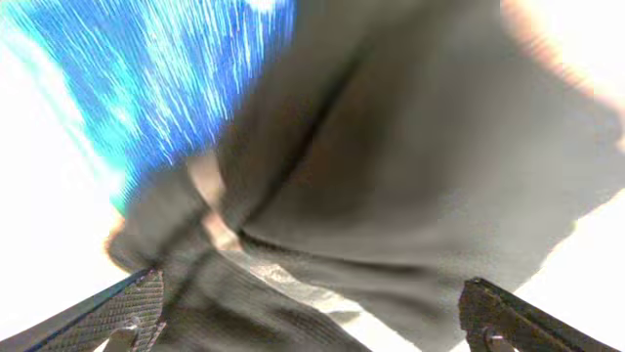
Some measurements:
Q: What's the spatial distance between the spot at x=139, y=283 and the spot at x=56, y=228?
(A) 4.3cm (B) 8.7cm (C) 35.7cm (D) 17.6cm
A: (D)
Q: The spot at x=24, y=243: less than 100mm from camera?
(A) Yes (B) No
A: (B)
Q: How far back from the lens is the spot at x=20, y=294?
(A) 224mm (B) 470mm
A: (A)
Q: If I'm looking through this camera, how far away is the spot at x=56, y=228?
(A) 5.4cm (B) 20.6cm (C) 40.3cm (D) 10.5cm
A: (B)
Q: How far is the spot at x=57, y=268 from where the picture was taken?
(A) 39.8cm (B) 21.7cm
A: (B)
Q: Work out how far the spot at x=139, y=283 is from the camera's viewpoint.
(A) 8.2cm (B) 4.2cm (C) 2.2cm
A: (A)
